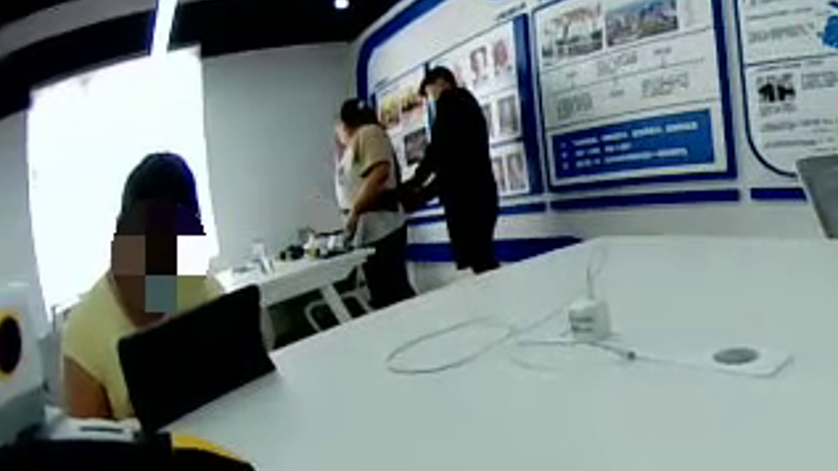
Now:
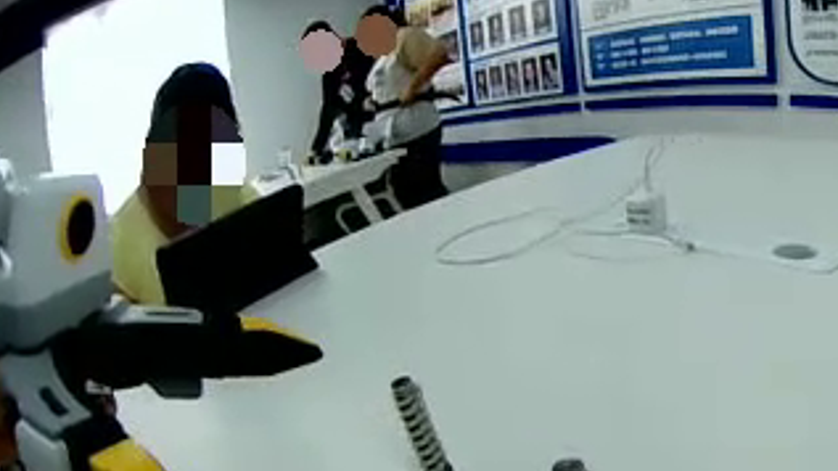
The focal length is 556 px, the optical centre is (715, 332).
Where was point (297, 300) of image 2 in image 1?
[248, 405]
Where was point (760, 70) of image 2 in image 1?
[720, 164]
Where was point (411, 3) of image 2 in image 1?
[382, 99]
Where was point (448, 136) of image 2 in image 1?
[414, 235]
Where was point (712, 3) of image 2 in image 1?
[672, 99]
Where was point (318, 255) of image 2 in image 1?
[276, 357]
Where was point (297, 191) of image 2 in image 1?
[253, 292]
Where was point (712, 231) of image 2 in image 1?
[653, 339]
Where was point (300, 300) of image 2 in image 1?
[251, 405]
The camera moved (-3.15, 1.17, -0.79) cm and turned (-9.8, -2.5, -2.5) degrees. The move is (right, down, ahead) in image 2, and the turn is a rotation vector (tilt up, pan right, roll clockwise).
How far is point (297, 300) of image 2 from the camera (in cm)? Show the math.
In image 1: (248, 405)
Lens distortion: too large to triangulate
Estimated depth ~ 51.2 cm
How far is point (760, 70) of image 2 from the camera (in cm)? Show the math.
In image 1: (720, 164)
Lens distortion: too large to triangulate
Estimated depth ~ 222.1 cm
